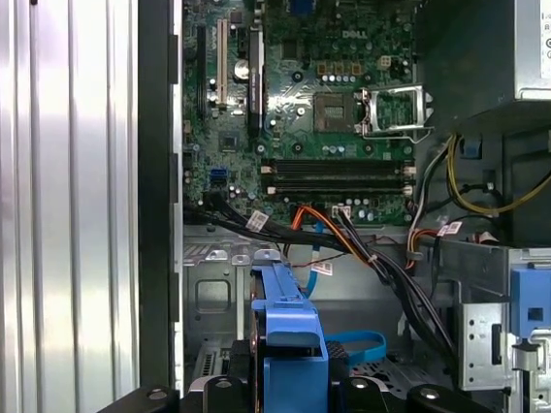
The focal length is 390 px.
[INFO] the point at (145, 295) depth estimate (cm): 23.6
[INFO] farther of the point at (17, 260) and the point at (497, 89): point at (17, 260)
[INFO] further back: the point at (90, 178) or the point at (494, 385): point at (90, 178)
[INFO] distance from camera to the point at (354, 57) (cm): 41.4
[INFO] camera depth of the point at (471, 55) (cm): 32.9
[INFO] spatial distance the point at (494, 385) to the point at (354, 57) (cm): 32.6
